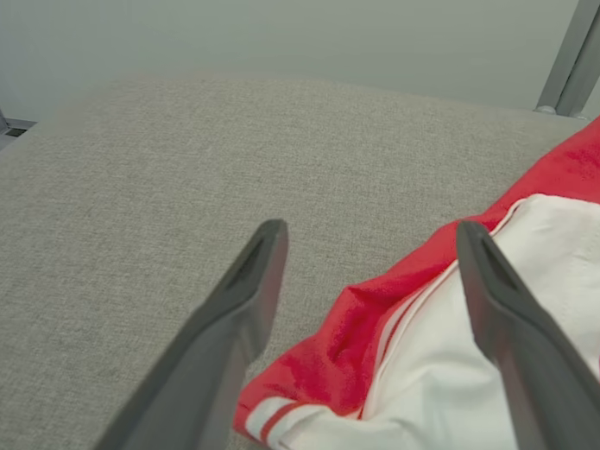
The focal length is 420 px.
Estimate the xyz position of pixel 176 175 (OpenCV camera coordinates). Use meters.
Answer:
(-0.076, -0.031, 0.277)

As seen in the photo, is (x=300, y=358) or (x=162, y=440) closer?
(x=162, y=440)

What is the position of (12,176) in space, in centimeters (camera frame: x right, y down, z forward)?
(-18.4, -3.2, 29.2)

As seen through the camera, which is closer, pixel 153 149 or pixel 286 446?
pixel 286 446

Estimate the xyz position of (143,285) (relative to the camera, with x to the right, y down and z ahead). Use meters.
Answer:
(-0.074, 0.029, 0.216)

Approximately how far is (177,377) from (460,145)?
28.2 centimetres

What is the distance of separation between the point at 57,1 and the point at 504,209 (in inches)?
29.41

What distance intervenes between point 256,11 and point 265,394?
609 mm

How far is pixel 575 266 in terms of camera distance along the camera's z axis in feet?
0.519

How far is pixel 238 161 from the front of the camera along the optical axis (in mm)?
285

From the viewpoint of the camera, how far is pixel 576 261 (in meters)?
0.158

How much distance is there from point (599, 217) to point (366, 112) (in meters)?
0.213

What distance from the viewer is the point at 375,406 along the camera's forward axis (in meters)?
0.138

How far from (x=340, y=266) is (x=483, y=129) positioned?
188mm

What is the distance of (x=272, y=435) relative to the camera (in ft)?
0.411

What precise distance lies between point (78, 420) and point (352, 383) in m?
0.107

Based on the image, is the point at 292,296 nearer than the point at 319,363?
No

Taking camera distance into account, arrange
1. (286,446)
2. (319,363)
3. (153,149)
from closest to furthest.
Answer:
1. (286,446)
2. (319,363)
3. (153,149)

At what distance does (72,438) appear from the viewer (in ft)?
0.555

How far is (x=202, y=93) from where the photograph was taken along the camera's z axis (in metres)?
0.364

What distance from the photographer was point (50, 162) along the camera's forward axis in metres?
0.299

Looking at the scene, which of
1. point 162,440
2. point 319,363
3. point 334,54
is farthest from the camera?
point 334,54

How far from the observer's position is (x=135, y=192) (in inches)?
10.52
